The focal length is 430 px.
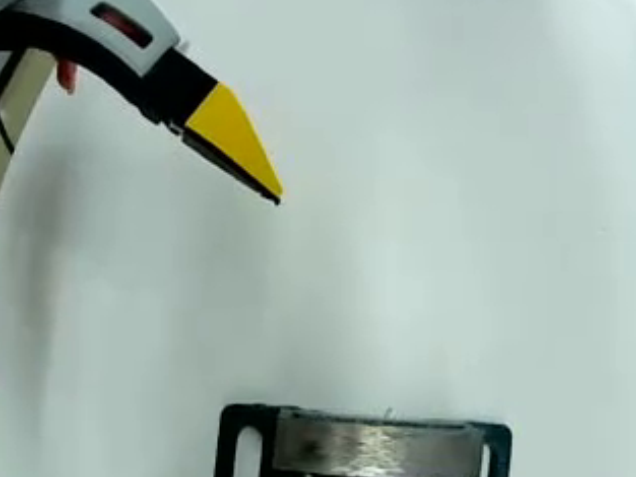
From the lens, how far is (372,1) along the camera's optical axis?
298 mm

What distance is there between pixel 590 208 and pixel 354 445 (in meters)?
0.203

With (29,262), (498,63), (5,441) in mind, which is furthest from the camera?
(498,63)

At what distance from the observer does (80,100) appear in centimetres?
26.4

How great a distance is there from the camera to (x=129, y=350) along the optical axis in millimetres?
196

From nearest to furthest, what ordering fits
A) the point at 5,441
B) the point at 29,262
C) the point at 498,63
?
the point at 5,441
the point at 29,262
the point at 498,63

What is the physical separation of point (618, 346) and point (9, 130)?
1670 mm

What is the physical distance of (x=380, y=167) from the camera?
0.773 feet

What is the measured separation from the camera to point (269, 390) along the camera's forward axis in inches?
7.43

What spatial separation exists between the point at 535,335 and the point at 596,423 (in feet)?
0.203

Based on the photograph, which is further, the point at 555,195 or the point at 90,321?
the point at 555,195

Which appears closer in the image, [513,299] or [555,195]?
[513,299]

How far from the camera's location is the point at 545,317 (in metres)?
0.202

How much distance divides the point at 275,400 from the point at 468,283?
0.368ft

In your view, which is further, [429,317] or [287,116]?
[287,116]

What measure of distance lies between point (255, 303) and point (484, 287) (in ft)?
0.382

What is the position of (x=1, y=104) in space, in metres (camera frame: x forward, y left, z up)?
(1.264, 1.178, 0.571)

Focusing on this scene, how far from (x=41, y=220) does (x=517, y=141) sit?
29.7cm

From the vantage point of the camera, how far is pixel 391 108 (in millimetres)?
253

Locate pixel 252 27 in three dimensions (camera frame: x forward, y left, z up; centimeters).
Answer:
(28.5, 4.4, 15.6)

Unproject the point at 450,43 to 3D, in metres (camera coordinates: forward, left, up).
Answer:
(0.279, -0.095, 0.143)

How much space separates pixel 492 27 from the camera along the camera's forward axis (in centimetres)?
29.0

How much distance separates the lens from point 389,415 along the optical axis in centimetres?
18.4
